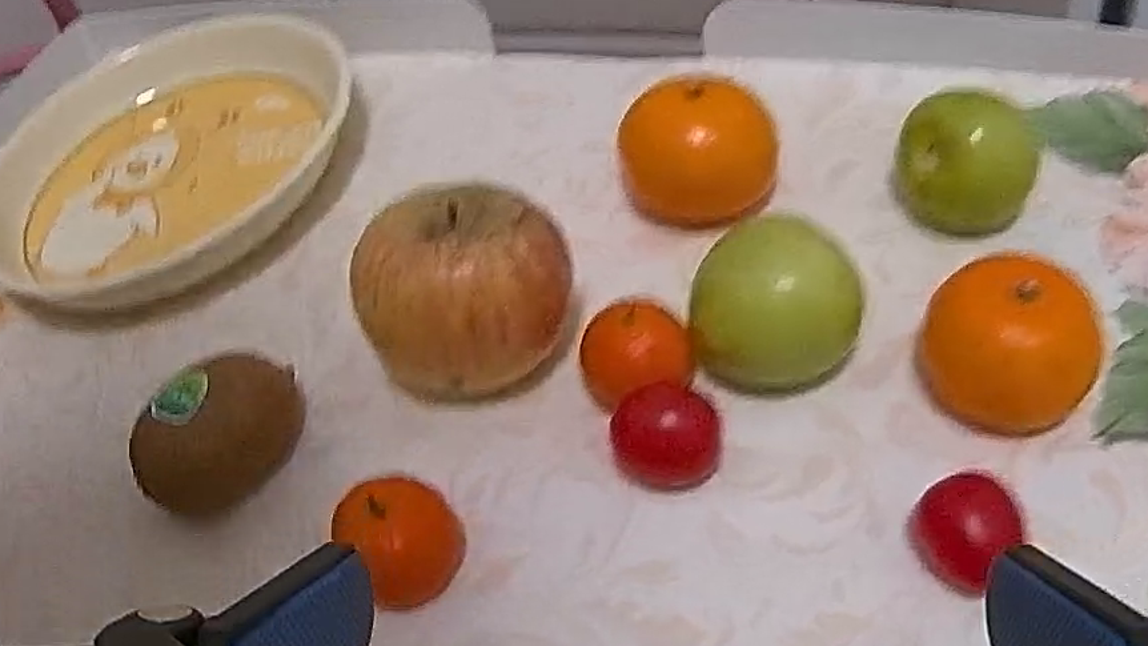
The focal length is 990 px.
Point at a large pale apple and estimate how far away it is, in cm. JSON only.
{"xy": [461, 288], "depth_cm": 28.5}
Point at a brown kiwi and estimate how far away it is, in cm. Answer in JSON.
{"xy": [217, 434], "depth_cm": 28.6}
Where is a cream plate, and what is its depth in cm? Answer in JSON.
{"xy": [161, 168], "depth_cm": 42.3}
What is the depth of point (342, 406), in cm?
32.8
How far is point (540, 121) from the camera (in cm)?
42.2
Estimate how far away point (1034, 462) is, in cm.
29.2
